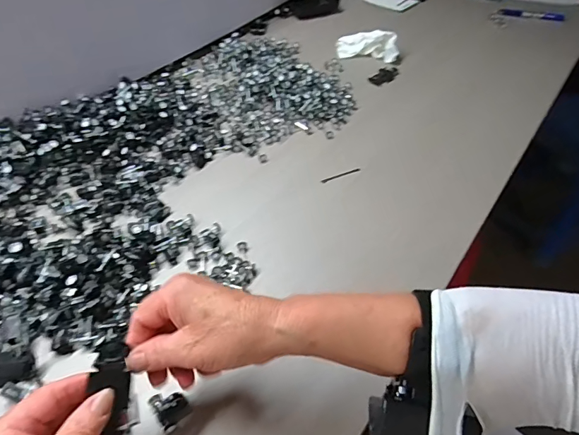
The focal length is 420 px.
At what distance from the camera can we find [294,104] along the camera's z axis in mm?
636

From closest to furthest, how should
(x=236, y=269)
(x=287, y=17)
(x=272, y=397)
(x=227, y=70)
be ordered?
(x=272, y=397) → (x=236, y=269) → (x=227, y=70) → (x=287, y=17)

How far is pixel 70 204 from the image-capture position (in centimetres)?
49.6

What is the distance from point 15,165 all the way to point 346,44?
0.574m

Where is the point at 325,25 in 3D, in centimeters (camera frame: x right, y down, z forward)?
(7.4, -39.2, 85.8)

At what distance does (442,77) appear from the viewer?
2.533 ft

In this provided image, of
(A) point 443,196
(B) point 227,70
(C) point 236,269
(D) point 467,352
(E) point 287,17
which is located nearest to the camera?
(D) point 467,352

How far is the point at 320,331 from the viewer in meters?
0.272

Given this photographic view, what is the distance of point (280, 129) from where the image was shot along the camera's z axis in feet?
2.003

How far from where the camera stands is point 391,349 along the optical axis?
269 millimetres

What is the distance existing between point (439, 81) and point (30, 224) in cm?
69.0

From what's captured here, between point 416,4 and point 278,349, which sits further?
point 416,4

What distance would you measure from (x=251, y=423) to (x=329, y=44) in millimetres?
675

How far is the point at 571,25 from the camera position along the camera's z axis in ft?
2.922

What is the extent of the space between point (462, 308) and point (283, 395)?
0.587 ft

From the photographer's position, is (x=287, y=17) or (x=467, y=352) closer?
(x=467, y=352)

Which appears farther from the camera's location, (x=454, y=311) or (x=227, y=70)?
(x=227, y=70)

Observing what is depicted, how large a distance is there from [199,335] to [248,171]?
0.315m

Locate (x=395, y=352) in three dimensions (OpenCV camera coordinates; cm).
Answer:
(6.8, 8.6, 26.9)

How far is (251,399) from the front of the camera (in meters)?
0.361

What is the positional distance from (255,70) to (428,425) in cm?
55.2

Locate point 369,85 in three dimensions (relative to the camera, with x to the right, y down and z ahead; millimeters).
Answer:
(133, -219, 698)

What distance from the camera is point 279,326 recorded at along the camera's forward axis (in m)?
0.273
